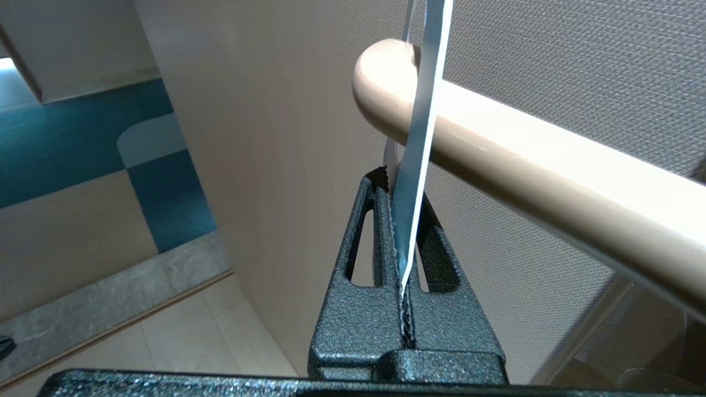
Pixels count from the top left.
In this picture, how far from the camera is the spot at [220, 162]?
~64.4 centimeters
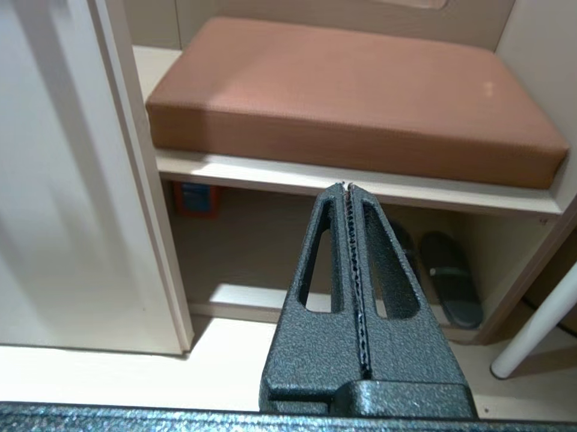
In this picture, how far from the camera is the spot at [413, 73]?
~73.2 centimeters
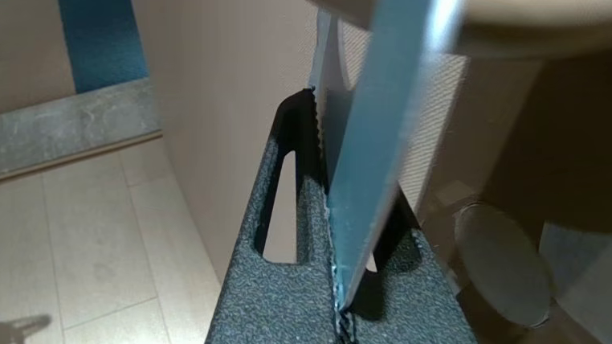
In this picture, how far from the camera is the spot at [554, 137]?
~12.0 centimeters
